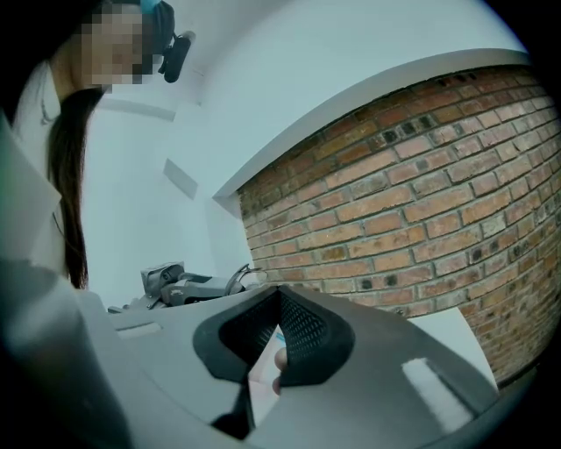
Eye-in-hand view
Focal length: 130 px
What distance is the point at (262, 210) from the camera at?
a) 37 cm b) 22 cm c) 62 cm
c

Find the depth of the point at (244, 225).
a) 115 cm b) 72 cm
b

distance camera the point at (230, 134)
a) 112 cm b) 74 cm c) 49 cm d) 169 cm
c

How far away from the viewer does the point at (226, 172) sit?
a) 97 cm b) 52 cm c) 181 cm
b

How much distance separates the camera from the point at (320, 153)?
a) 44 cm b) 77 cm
a

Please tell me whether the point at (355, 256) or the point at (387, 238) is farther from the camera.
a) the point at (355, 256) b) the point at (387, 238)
a

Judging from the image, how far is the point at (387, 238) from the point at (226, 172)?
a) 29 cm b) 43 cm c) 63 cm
c

